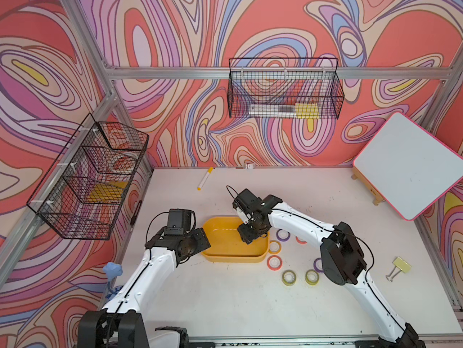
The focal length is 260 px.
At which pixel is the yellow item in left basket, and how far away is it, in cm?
(107, 191), 72.5 cm
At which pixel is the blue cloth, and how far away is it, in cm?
(112, 270), 67.0 cm
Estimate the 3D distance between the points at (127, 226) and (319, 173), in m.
0.848
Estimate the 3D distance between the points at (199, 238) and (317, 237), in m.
0.361
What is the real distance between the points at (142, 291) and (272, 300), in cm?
48.0
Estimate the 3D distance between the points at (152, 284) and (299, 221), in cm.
36.1
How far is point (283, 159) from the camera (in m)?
1.238
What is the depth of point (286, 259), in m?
0.942
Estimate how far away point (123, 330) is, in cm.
40.4
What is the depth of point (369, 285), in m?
0.632
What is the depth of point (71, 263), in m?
0.776
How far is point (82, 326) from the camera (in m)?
0.405
